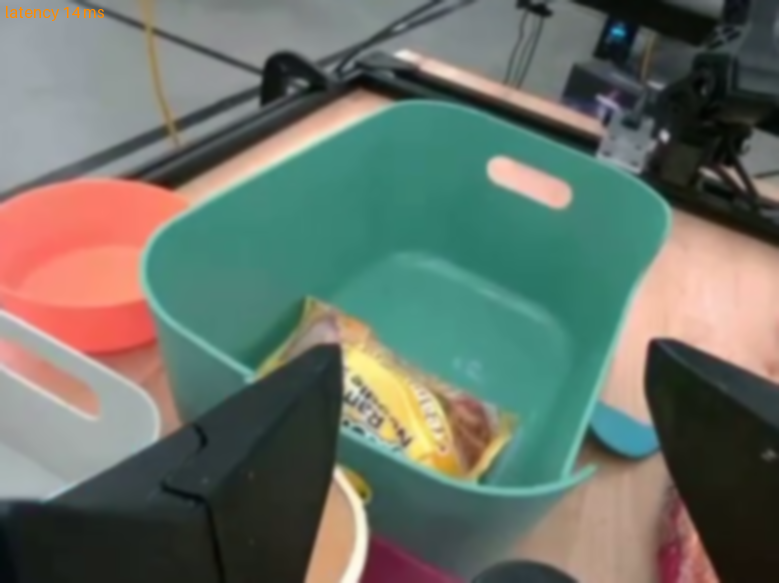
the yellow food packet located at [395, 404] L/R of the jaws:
left
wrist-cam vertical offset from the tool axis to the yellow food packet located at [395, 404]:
down: 102 millimeters
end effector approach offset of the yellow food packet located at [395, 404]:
139 millimeters
